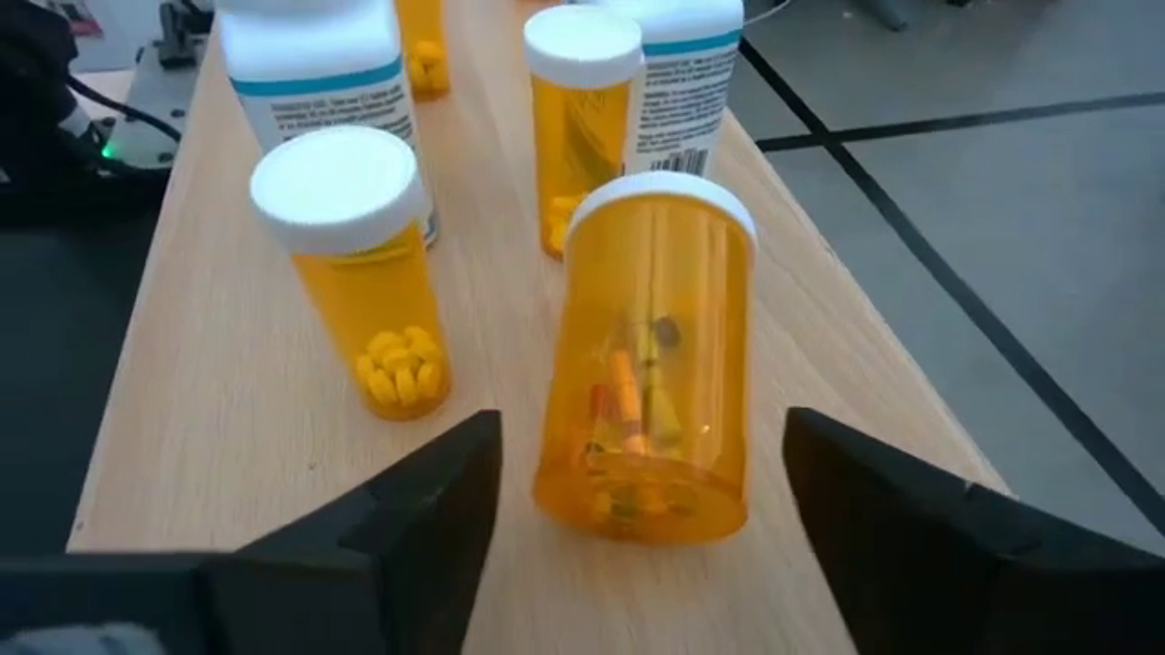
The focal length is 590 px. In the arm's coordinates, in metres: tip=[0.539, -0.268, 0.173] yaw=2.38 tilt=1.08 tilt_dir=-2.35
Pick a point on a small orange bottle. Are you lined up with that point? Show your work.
Small orange bottle: at (645, 444)
Where the gripper would land if lowered vertically: (642, 429)
Error right in the image ≈ -0.002 m
Error up in the image ≈ -0.013 m
Image right, in the arm's axes = (cos(yaw), sin(yaw)) = (cos(2.38), sin(2.38)) = (-0.724, 0.690)
Image up, in the arm's axes = (-sin(yaw), cos(yaw)) = (-0.690, -0.724)
Move = error right × image right + error up × image up = -0.002 × (-0.724, 0.690) + (-0.013) × (-0.690, -0.724) = (0.010, 0.008) m
Target = tip + move = (0.539, -0.268) + (0.010, 0.008) = (0.549, -0.260) m
Distance to move = √(0.010² + 0.008²) = 0.013 m
Lined up (within 0.02 m)? 0.013 < 0.02, so yes
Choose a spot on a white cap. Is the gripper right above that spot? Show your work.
White cap: at (337, 191)
Where the gripper would land if lowered vertically: (642, 429)
Error right in the image ≈ -0.050 m
Error up in the image ≈ 0.020 m
Image right, in the arm's axes = (cos(yaw), sin(yaw)) = (cos(2.38), sin(2.38)) = (-0.724, 0.690)
Image up, in the arm's axes = (-sin(yaw), cos(yaw)) = (-0.690, -0.724)
Move = error right × image right + error up × image up = -0.050 × (-0.724, 0.690) + 0.020 × (-0.690, -0.724) = (0.022, -0.049) m
Target = tip + move = (0.539, -0.268) + (0.022, -0.049) = (0.561, -0.317) m
Distance to move = √(0.022² + (-0.049)²) = 0.054 m
Lined up (within 0.02 m)? 0.054 ≥ 0.02, so no
